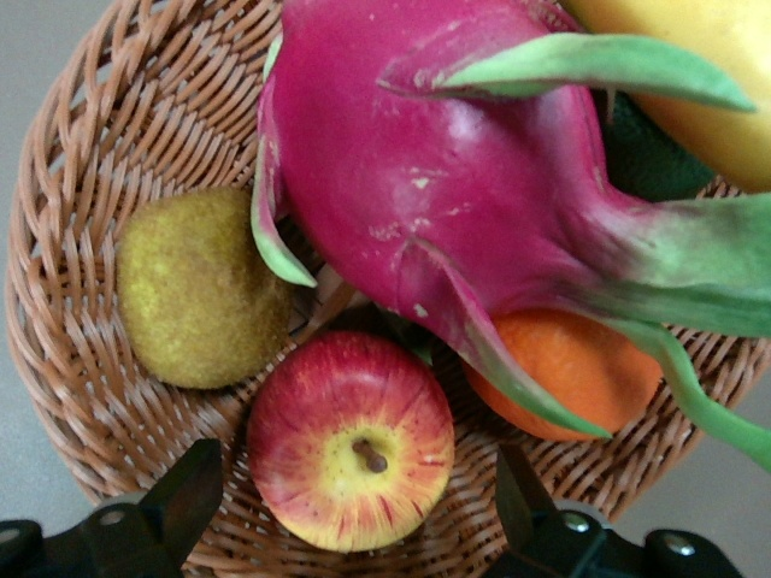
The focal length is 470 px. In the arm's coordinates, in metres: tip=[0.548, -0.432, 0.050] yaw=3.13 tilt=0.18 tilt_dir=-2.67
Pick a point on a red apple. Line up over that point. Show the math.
Red apple: pixel (352, 440)
Where the gripper would land: (359, 470)
Gap right in the picture ≈ -0.003 m
Gap up in the picture ≈ 0.016 m
Picture right, in the arm's axes = (cos(yaw), sin(yaw)) = (cos(3.13), sin(3.13)) = (-1.000, 0.012)
Picture up, in the arm's axes = (-sin(yaw), cos(yaw)) = (-0.012, -1.000)
Move = gap right × picture right + gap up × picture up = -0.003 × (-1.000, 0.012) + 0.016 × (-0.012, -1.000) = (0.003, -0.016) m
Target = tip + move = (0.548, -0.432) + (0.003, -0.016) = (0.551, -0.448) m
Length of the move = √(0.003² + (-0.016)²) = 0.016 m
Lined up before moving (within 0.02 m)? 0.016 < 0.02, so yes
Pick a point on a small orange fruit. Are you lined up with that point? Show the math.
Small orange fruit: pixel (566, 375)
Where the gripper would land: (359, 470)
Gap right in the picture ≈ 0.065 m
Gap up in the picture ≈ 0.035 m
Picture right, in the arm's axes = (cos(yaw), sin(yaw)) = (cos(3.13), sin(3.13)) = (-1.000, 0.012)
Picture up, in the arm's axes = (-sin(yaw), cos(yaw)) = (-0.012, -1.000)
Move = gap right × picture right + gap up × picture up = 0.065 × (-1.000, 0.012) + 0.035 × (-0.012, -1.000) = (-0.065, -0.034) m
Target = tip + move = (0.548, -0.432) + (-0.065, -0.034) = (0.483, -0.466) m
Length of the move = √((-0.065)² + (-0.034)²) = 0.073 m
Lined up (within 0.02 m)? 0.073 ≥ 0.02, so no
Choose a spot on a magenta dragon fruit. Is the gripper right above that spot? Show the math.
Magenta dragon fruit: pixel (446, 181)
Where the gripper would land: (359, 470)
Gap right in the picture ≈ 0.017 m
Gap up in the picture ≈ 0.088 m
Picture right, in the arm's axes = (cos(yaw), sin(yaw)) = (cos(3.13), sin(3.13)) = (-1.000, 0.012)
Picture up, in the arm's axes = (-sin(yaw), cos(yaw)) = (-0.012, -1.000)
Move = gap right × picture right + gap up × picture up = 0.017 × (-1.000, 0.012) + 0.088 × (-0.012, -1.000) = (-0.018, -0.088) m
Target = tip + move = (0.548, -0.432) + (-0.018, -0.088) = (0.530, -0.520) m
Length of the move = √((-0.018)² + (-0.088)²) = 0.090 m
Lined up (within 0.02 m)? 0.090 ≥ 0.02, so no
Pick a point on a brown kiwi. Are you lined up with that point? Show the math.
Brown kiwi: pixel (199, 290)
Where the gripper would land: (359, 470)
Gap right in the picture ≈ -0.049 m
Gap up in the picture ≈ 0.063 m
Picture right, in the arm's axes = (cos(yaw), sin(yaw)) = (cos(3.13), sin(3.13)) = (-1.000, 0.012)
Picture up, in the arm's axes = (-sin(yaw), cos(yaw)) = (-0.012, -1.000)
Move = gap right × picture right + gap up × picture up = -0.049 × (-1.000, 0.012) + 0.063 × (-0.012, -1.000) = (0.048, -0.064) m
Target = tip + move = (0.548, -0.432) + (0.048, -0.064) = (0.596, -0.496) m
Length of the move = √(0.048² + (-0.064)²) = 0.080 m
Lined up (within 0.02 m)? 0.080 ≥ 0.02, so no
